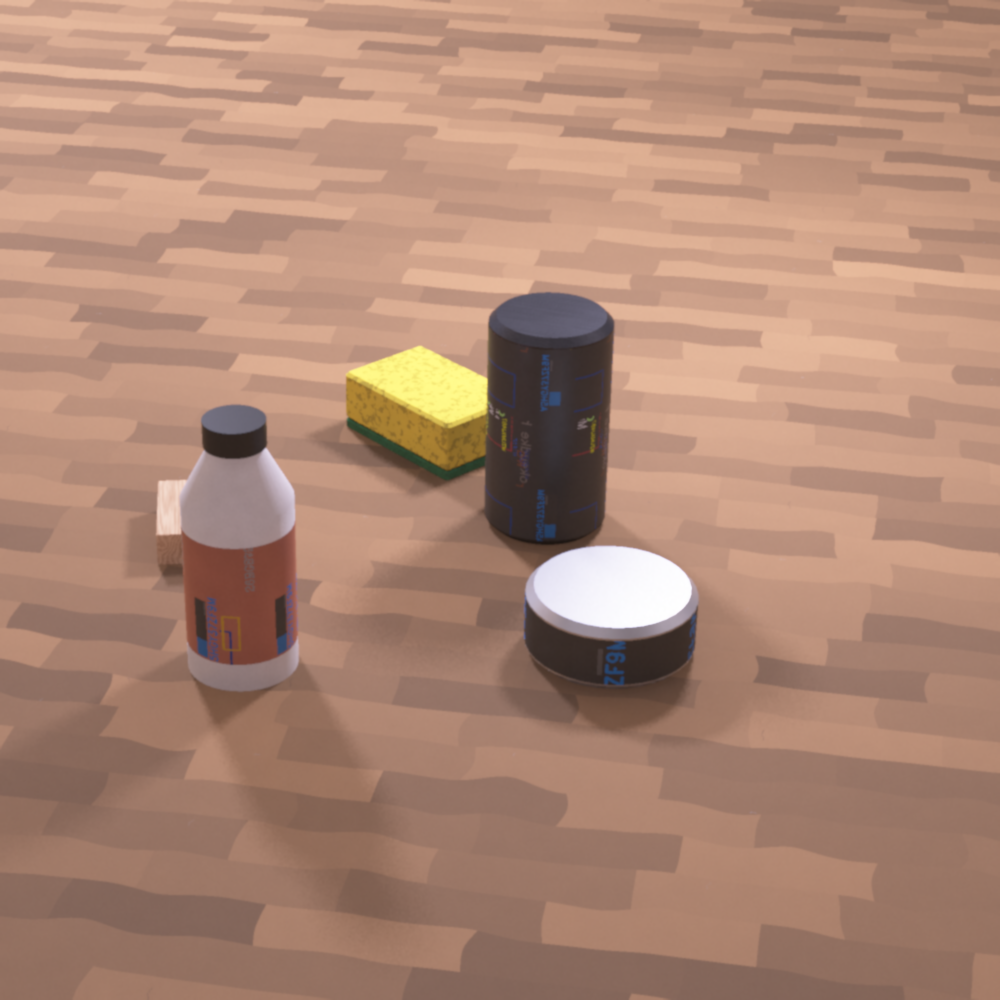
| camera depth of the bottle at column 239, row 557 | 41 in |
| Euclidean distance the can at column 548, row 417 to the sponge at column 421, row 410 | 5 in |
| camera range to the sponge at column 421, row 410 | 50 in |
